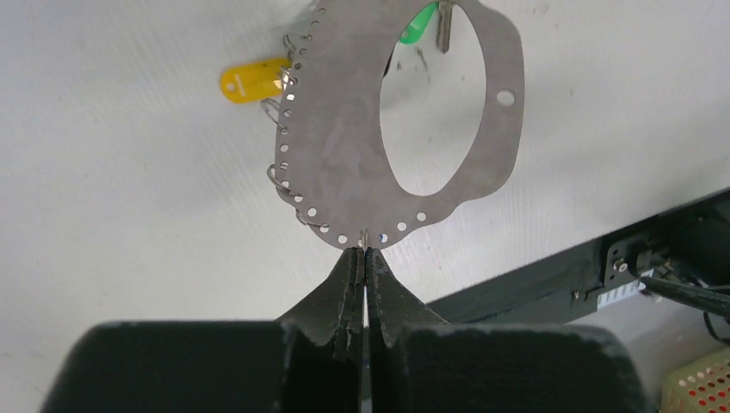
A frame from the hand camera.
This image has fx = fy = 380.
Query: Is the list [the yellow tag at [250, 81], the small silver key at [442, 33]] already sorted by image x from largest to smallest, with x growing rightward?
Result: no
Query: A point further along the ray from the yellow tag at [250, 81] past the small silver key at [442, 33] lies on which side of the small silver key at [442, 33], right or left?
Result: right
